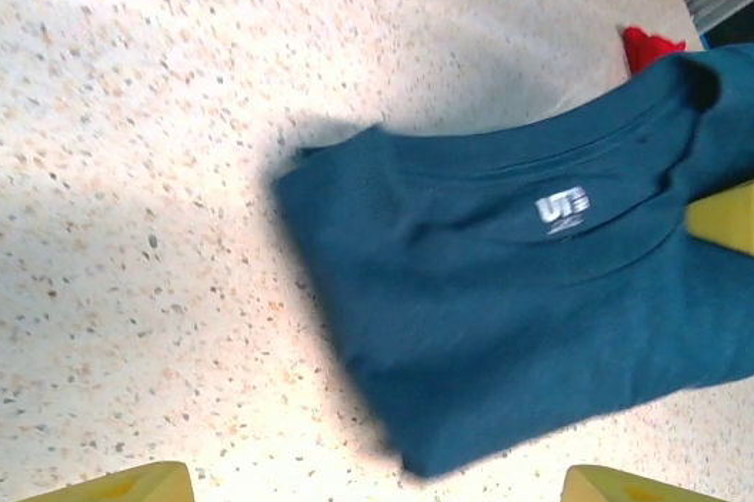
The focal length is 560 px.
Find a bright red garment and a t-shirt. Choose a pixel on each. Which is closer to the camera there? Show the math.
Bright red garment: at (646, 47), depth ~ 53.3 cm
T-shirt: at (516, 285), depth ~ 23.9 cm
Comparison: 23.9 < 53.3
Closer: t-shirt
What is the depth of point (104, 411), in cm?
18.6
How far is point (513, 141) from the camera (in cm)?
24.5
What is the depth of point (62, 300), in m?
0.189
